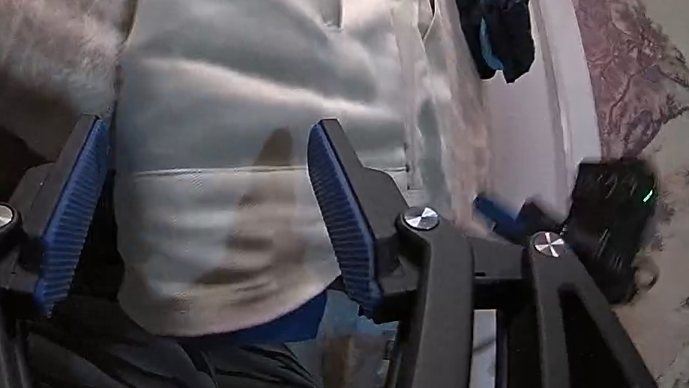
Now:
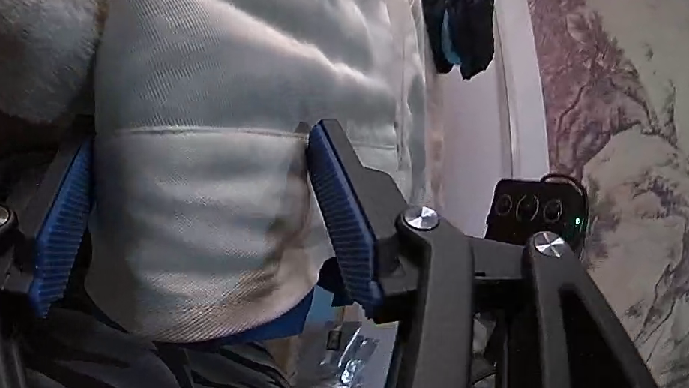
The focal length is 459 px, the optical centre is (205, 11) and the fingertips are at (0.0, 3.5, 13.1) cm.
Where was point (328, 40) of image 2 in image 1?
[323, 82]
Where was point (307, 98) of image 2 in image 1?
[298, 136]
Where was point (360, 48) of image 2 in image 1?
[360, 83]
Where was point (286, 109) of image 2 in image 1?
[277, 149]
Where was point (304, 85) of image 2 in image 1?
[295, 125]
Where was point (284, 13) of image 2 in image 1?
[274, 66]
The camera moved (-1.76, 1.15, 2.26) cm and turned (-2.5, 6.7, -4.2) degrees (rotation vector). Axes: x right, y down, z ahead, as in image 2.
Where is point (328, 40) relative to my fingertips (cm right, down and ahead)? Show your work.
Same point in image 1: (323, 82)
Lens distortion: small
Without the rotation = (323, 82) rotated by (2.5, -6.7, 4.2) degrees = (262, 67)
Shift in x = 262 - 328 = -66 px
Pixels from centre = 262 - 205 = 57 px
Depth = (focal length * move right - pixels from centre * move ahead) / shift = (459 * (-1.76) - 57 * 2.26) / (-66) = (-807.84 - 128.82) / (-66) = -936.66 / (-66) = 14.2 cm
Right of the camera = (x - centre x) * depth / focal length = (328 - 205) * 14.2 / 459 = 3.8 cm
Down from the camera = (y - centre y) * depth / focal length = (40 - 11) * 14.2 / 459 = 0.9 cm
From the fingertips = (right, down, depth) - fingertips = (3.8, 0.9, 14.2) - (0.0, 3.5, 13.1) = (3.8, -2.6, 1.1) cm
Between the fingers? no
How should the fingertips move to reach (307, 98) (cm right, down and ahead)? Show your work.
Same point in image 1: (298, 136)
Lens distortion: small
Without the rotation = (298, 136) rotated by (2.5, -6.7, 4.2) degrees = (234, 117)
Shift in x = 234 - 307 = -73 px
Pixels from centre = 234 - 205 = 29 px
Depth = (focal length * move right - pixels from centre * move ahead) / shift = (459 * (-1.76) - 29 * 2.26) / (-73) = (-807.84 - 65.54) / (-73) = -873.38 / (-73) = 12.0 cm
Right of the camera = (x - centre x) * depth / focal length = (307 - 205) * 12.0 / 459 = 2.7 cm
Down from the camera = (y - centre y) * depth / focal length = (98 - 11) * 12.0 / 459 = 2.3 cm
From the fingertips = (right, down, depth) - fingertips = (2.7, 2.3, 12.0) - (0.0, 3.5, 13.1) = (2.7, -1.2, -1.1) cm
Between the fingers? maybe
